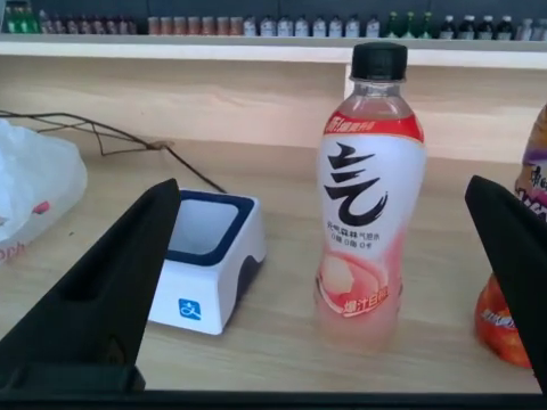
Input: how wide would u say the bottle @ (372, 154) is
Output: Approximately 5.7 cm.
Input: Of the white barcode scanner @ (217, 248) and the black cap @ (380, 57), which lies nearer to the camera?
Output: The black cap.
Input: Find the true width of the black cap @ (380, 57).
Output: Approximately 1.9 cm.
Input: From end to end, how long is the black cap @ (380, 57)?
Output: Approximately 2.8 cm.
